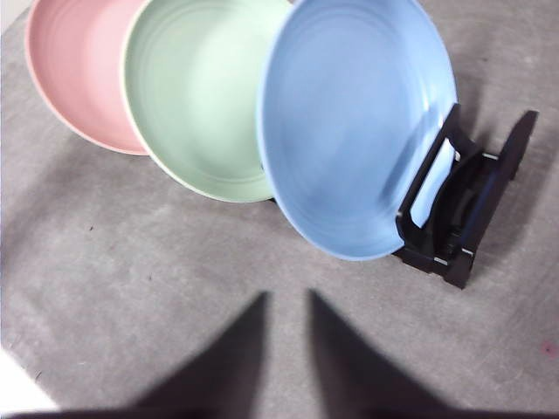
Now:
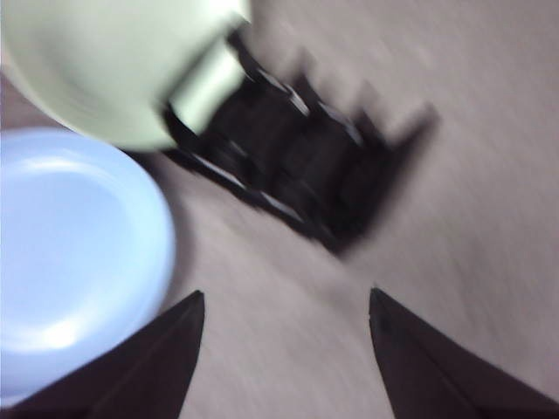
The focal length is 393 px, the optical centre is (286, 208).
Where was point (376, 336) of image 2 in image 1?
on the gripper
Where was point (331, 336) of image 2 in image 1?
[457, 369]
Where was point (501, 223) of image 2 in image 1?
out of view
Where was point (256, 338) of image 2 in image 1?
hidden
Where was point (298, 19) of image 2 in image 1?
hidden
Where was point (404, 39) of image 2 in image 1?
[505, 51]
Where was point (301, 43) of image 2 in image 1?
hidden
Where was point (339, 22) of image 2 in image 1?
hidden
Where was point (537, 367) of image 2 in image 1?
out of view
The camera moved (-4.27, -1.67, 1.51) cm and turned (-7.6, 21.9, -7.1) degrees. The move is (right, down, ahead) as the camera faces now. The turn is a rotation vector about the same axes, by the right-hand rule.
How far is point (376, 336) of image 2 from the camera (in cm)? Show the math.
In image 1: it moves with the camera, so can't triangulate
Depth by eye ≈ 11.2 cm
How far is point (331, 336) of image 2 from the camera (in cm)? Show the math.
In image 1: (457, 369)
Lens distortion: small
With the camera's turn undone = (457, 369) rotated by (7.6, -21.9, 7.1) degrees = (278, 310)
Disparity in x = 278 - 331 = -53 px
Pixels from centre = 278 - 286 = -8 px
Depth = (focal length · move right - pixels from centre · move ahead) / disparity = (393 · (-4.27) - (-8) · 1.51) / (-53) = (-1678.11 - (-12.08)) / (-53) = -1666.03 / (-53) = 31.4 cm
